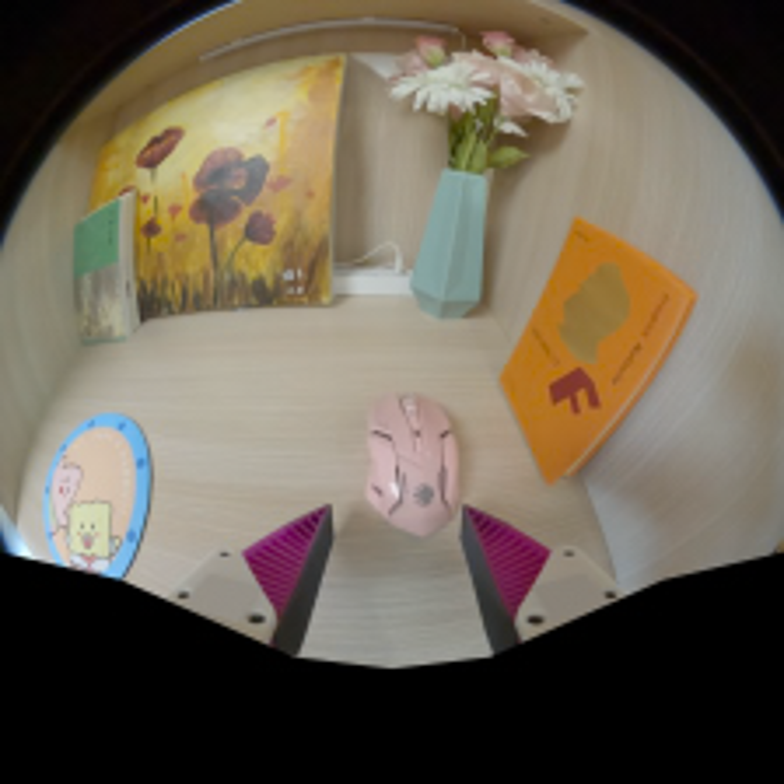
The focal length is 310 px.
After turning the image a quarter turn clockwise, would the orange card located at <607, 313> sit below or above the flower painting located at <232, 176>?
=> Below
Is it accurate to tell a viewer of this photo that the orange card located at <607, 313> sits on the right side of the light blue vase?
=> Yes
When pixel columns are numbered from the left, which object has the smaller column index, the flower painting or the light blue vase?
=> The flower painting
If the flower painting were perfectly sharp in this shot, would any blur on the orange card located at <607, 313> come from it being in front of the focus or behind the focus?
=> In front of the focus
